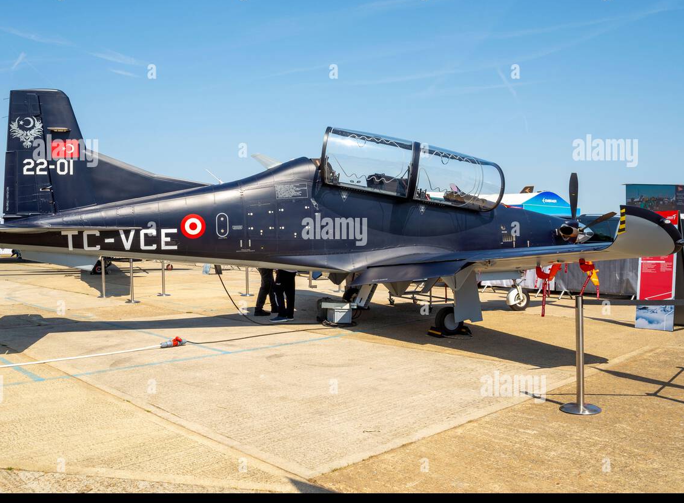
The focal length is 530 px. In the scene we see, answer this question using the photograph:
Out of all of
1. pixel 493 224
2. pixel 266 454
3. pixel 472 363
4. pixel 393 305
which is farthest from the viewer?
pixel 393 305

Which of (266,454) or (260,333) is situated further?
(260,333)

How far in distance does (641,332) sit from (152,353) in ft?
32.8

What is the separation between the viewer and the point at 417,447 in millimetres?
4881

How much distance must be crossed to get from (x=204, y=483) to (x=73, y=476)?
1.07 metres

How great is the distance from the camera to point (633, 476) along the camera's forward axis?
14.1 ft

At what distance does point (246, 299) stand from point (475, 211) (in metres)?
8.29

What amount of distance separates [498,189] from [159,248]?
7591 millimetres

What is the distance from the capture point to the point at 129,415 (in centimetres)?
574

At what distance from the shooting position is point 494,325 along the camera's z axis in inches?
485

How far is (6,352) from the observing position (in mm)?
9009

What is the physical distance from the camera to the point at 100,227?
31.9ft

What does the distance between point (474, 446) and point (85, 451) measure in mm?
3520

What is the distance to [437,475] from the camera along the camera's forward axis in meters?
4.25

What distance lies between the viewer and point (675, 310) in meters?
12.0

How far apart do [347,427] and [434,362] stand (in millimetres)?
3423

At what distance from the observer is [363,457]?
4.63 metres

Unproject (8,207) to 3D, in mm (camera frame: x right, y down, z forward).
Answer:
(-6120, -801, 9681)

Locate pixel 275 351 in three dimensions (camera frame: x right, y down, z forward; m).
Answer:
(-1.15, 1.74, 9.14)

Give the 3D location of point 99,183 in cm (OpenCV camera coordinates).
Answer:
(-467, -131, 1019)

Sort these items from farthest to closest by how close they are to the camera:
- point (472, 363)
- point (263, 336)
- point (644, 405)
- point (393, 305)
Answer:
point (393, 305) > point (263, 336) > point (472, 363) > point (644, 405)

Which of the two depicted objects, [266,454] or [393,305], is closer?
[266,454]

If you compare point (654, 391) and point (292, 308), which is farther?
point (292, 308)
